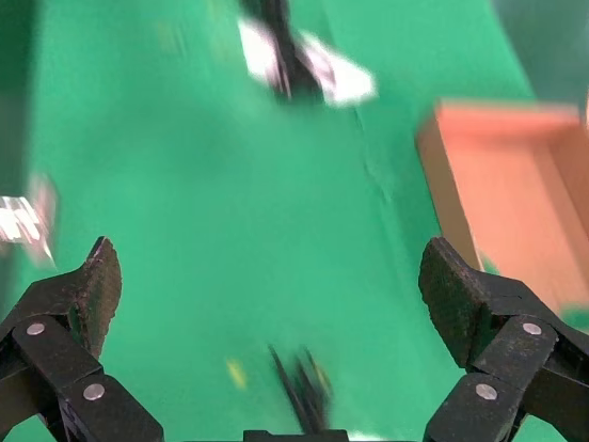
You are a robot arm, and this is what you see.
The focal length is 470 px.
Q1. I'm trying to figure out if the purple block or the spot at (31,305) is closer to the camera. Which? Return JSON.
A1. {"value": null}

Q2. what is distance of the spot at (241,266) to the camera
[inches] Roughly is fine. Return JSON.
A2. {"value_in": 16}

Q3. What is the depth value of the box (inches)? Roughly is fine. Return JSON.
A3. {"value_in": 20}

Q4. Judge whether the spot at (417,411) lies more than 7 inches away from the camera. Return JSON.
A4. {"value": true}

